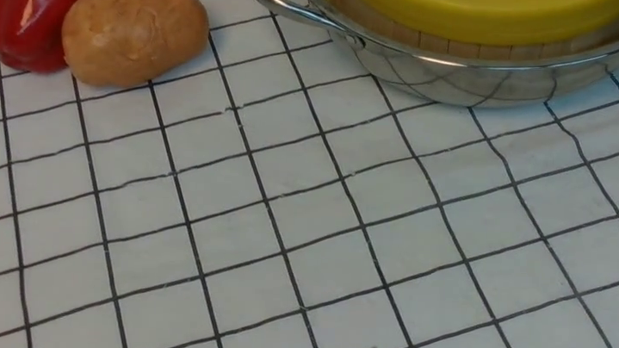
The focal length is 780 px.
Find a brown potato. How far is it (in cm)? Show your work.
Position in the image: (138, 20)
Edges: (62, 33), (207, 33)
Apparent span = 207 - 62 = 145 px
Actual span: about 8.7 cm
Depth = focal length * actual span / apparent span = 780 * 8.7 / 145 = 46.8 cm
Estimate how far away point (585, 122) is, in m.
0.476
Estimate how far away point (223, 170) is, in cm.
46.6
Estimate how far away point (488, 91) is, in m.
0.455
